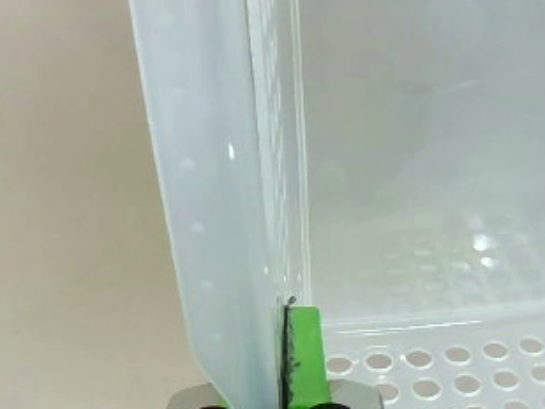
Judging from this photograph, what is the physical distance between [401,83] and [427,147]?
23 mm

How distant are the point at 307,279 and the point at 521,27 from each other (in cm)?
11.3

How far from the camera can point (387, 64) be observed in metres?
0.184

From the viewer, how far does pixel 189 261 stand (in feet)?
0.296

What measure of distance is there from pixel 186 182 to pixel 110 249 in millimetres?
159

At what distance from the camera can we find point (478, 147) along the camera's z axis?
0.639 ft

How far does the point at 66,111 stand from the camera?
0.207 metres

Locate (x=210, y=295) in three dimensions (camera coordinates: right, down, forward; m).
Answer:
(-0.009, 0.013, 0.093)

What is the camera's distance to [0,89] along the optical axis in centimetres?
20.5

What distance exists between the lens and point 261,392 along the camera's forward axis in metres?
0.106

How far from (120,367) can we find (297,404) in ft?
0.579

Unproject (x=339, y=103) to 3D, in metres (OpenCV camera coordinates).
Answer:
(0.021, -0.031, 0.193)

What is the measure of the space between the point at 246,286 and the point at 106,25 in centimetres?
12.5

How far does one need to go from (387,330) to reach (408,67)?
10.0 cm

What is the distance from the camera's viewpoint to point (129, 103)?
0.665ft

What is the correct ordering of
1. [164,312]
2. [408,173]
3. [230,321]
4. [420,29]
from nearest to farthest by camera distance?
[230,321]
[420,29]
[408,173]
[164,312]

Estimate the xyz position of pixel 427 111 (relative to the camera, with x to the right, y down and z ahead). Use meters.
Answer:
(0.048, -0.028, 0.191)

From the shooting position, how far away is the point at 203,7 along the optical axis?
0.078m

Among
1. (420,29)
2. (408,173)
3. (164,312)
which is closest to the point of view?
(420,29)

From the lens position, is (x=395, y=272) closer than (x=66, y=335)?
Yes

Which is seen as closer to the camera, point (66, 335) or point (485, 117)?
point (485, 117)

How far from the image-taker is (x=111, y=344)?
0.262m

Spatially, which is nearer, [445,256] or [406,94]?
[406,94]
